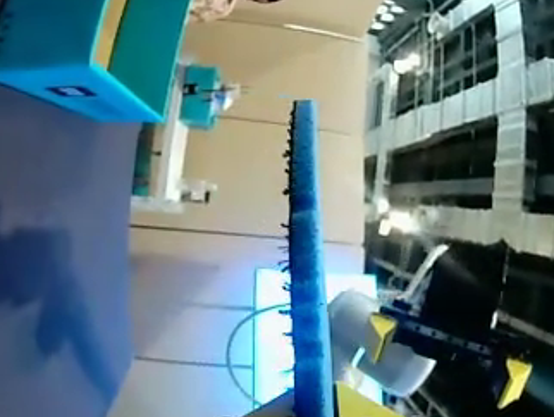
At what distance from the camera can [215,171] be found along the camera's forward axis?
91.03 inches

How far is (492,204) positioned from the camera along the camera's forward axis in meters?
4.106

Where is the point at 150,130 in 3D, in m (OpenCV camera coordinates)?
(-0.709, -0.442, 1.919)

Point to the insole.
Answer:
(307, 323)

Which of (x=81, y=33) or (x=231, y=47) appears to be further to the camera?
(x=231, y=47)

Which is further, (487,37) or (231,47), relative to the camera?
(487,37)

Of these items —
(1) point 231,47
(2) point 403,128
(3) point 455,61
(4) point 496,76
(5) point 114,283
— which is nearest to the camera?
(5) point 114,283

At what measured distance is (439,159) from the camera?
5.346 metres

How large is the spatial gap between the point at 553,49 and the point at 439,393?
201.94 inches

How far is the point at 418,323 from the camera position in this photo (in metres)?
0.293

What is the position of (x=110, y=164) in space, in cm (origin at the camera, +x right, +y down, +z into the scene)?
(-37.0, -10.3, 74.7)

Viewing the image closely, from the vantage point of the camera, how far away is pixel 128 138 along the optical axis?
32.87 inches

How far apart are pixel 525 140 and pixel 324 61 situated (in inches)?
108.59

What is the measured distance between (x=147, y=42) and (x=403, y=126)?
5.980 m

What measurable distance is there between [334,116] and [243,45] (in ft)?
2.799

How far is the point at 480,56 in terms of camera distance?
4375mm

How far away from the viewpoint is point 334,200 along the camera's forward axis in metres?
2.388

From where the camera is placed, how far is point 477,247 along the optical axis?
4.444 metres
